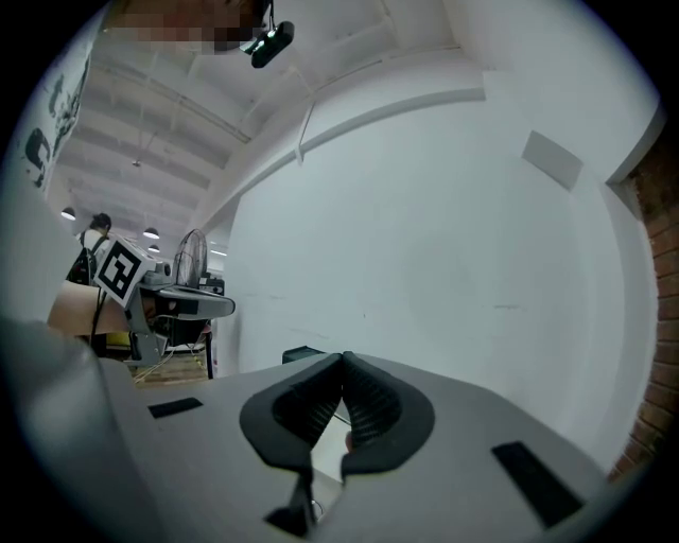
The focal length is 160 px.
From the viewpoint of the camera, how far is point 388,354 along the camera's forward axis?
0.53 metres

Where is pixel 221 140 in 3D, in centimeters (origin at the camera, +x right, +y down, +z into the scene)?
(-232.8, -251.8, 212.7)

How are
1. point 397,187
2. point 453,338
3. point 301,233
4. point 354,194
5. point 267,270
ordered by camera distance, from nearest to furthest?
1. point 453,338
2. point 397,187
3. point 354,194
4. point 301,233
5. point 267,270

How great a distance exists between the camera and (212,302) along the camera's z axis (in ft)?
0.59

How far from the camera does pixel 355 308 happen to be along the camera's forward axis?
2.087 ft

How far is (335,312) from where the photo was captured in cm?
68.2

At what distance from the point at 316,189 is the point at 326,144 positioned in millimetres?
430

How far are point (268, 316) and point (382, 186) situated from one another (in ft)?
3.17

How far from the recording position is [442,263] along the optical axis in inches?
19.51

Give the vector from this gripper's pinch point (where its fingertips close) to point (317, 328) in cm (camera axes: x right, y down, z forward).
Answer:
(-10.6, 21.4, 61.0)

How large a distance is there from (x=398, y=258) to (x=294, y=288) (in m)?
0.56

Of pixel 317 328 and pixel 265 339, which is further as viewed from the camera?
pixel 265 339

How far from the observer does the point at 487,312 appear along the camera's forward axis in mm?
392

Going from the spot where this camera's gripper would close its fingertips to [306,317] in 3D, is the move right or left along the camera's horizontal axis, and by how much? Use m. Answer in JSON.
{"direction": "left", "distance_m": 0.171}

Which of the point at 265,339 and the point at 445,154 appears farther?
the point at 265,339

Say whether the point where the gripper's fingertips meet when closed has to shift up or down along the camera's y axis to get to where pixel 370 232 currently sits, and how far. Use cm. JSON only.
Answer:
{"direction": "up", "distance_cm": 21.5}

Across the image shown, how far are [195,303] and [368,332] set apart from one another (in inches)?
21.70

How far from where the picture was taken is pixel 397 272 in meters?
0.58

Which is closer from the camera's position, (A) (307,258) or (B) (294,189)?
(A) (307,258)

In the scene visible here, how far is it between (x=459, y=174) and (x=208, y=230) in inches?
153.73

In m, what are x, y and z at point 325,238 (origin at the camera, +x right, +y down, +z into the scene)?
(-0.085, -0.166, 0.796)

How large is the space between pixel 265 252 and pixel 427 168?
1.09 m

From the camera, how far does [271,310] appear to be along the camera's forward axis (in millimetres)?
925

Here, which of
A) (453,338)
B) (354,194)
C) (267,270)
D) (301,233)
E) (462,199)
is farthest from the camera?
(267,270)

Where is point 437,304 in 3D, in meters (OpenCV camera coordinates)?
(0.318, 0.113, 0.480)

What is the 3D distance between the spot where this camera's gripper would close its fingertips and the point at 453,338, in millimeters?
517

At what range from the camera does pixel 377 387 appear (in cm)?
7.1
